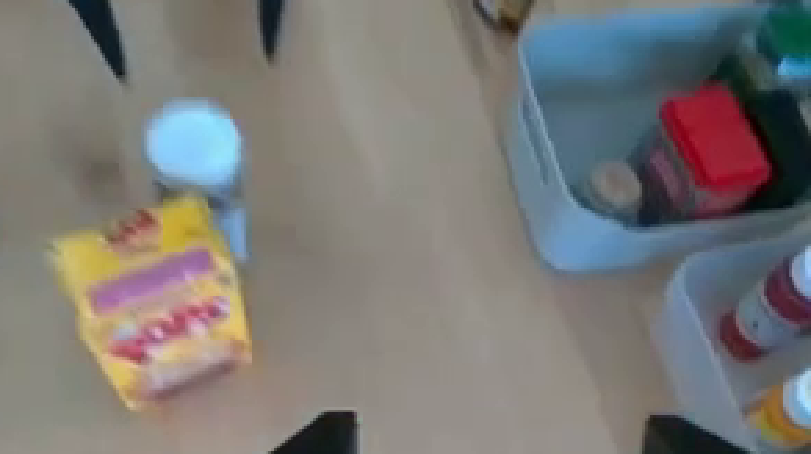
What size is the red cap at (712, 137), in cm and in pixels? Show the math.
Real size ~ 6.3 cm
Edges: (688, 95), (741, 186)
Apparent size = sqrt((741 - 688)**2 + (186 - 95)**2) = 105 px
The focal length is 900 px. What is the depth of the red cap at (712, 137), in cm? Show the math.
Distance from the camera = focal length * real size / apparent size = 900 * 6.3 / 105 = 54.0 cm
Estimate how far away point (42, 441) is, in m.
0.470
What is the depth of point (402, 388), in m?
0.511
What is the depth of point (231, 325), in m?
0.451
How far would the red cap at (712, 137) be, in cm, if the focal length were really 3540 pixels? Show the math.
Distance from the camera = focal length * real size / apparent size = 3540 * 6.3 / 105 = 212.4 cm
